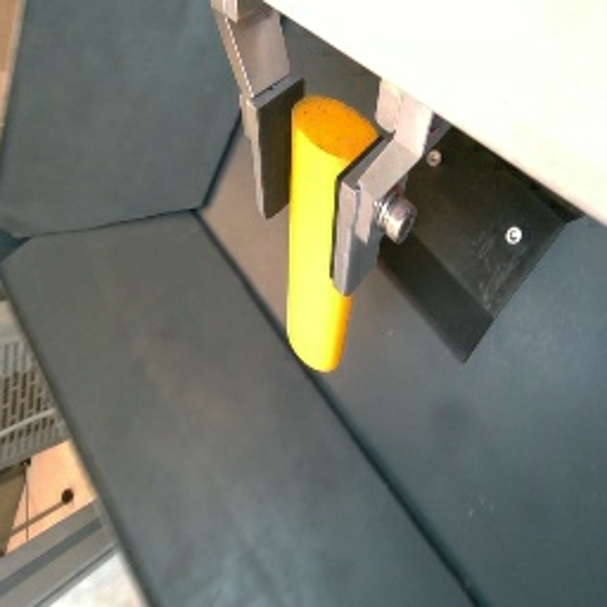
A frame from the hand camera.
Which lies at the greater depth: point (x=228, y=565) or point (x=190, y=235)?

Point (x=190, y=235)

point (x=238, y=271) vs point (x=489, y=492), which is further away

Point (x=238, y=271)

Give an estimate of the distance between point (x=169, y=292) and point (x=174, y=444).

About 12.7 centimeters

Please tell me the depth of point (x=169, y=292) as seen from the camera.

About 41.1 centimeters

how far apart point (x=228, y=565) and point (x=190, y=235)

About 26.8 centimeters

Depth estimate for point (x=174, y=444), please.

About 35.4 centimeters

